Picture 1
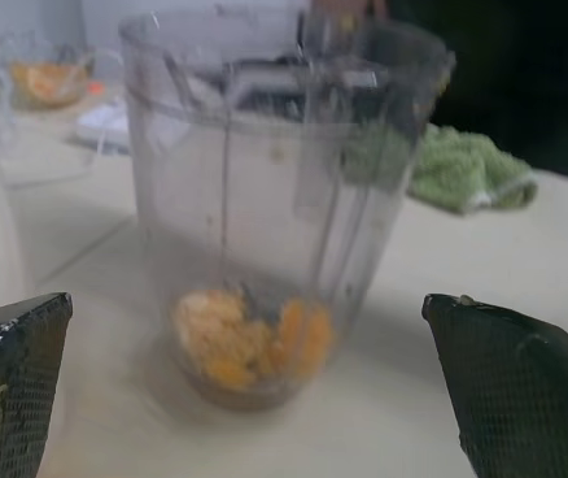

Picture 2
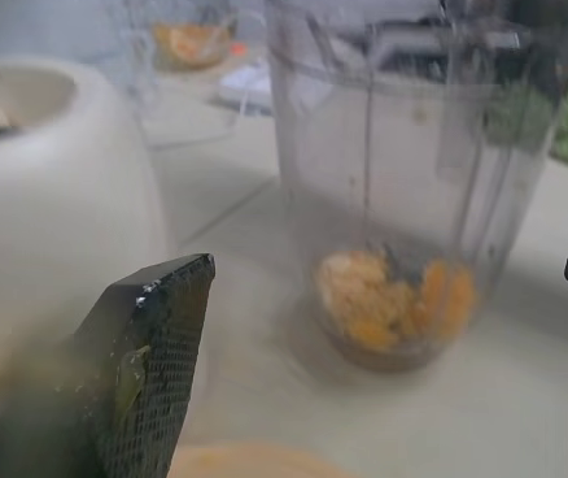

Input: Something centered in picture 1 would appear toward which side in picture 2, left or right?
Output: Right.
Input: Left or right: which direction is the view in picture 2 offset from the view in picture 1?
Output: Left.
